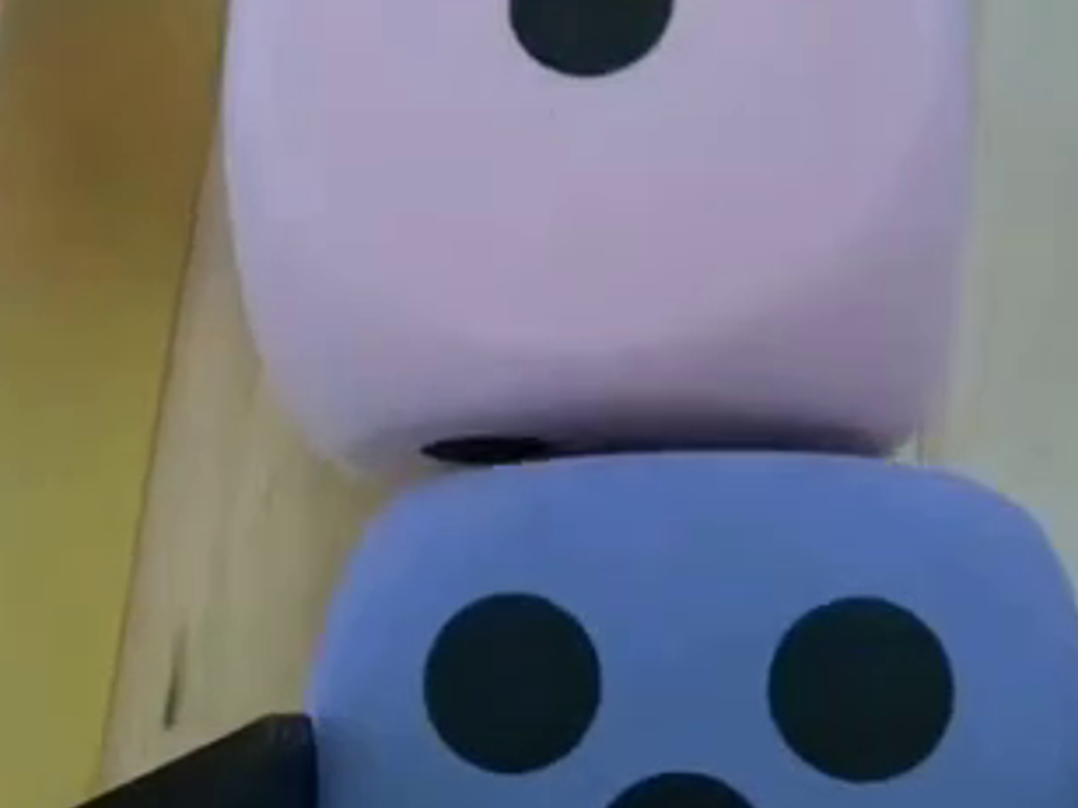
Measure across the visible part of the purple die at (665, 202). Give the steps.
Real size ≈ 7.8 cm
Edge pixels: (229, 202), (971, 202)
Apparent size = 971 - 229 = 742 px
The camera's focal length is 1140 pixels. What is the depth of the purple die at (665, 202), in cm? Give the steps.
Distance from the camera = focal length · real size / apparent size = 1140 · 7.8 / 742 = 12.0 cm
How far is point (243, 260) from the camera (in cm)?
12.5
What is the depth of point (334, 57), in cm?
11.8
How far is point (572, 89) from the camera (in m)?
0.115
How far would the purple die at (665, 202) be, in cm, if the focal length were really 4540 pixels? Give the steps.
Distance from the camera = focal length · real size / apparent size = 4540 · 7.8 / 742 = 47.7 cm
